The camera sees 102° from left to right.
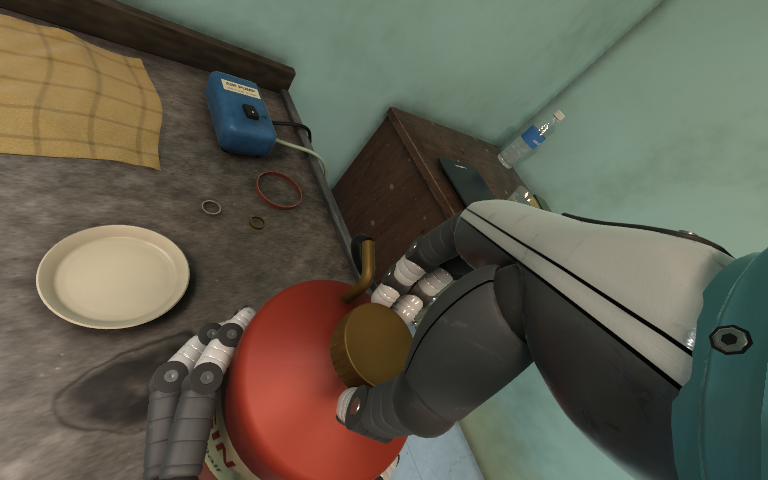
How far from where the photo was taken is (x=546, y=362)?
66 mm

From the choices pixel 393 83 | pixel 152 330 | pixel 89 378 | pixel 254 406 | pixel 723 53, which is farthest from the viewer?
pixel 723 53

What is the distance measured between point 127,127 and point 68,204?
0.408 feet

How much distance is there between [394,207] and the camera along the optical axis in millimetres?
790

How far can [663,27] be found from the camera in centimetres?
85.1

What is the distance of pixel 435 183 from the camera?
2.240ft

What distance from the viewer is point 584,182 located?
997 mm

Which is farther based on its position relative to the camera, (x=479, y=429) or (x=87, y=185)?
(x=479, y=429)

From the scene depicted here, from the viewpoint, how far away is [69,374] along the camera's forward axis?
0.229m

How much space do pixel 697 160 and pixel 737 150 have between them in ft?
0.231

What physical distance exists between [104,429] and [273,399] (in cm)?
17.0

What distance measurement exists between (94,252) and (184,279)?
7.3cm

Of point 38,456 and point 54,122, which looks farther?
point 54,122

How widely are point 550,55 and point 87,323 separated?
1.087 meters

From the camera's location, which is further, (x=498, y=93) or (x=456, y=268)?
(x=498, y=93)

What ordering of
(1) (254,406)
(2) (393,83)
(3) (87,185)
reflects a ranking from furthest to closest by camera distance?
(2) (393,83) > (3) (87,185) > (1) (254,406)

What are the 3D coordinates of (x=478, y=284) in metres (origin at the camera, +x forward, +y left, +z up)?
(0.084, -0.026, -0.012)

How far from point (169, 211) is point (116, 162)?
75mm

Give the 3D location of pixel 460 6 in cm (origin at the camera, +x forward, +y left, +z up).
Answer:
(62.0, -15.2, 46.5)

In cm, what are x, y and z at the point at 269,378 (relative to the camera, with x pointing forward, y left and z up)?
(16.0, 5.9, -7.1)

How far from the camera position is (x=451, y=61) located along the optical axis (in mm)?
733

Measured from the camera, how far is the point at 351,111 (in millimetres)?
740

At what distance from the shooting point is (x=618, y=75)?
0.925m
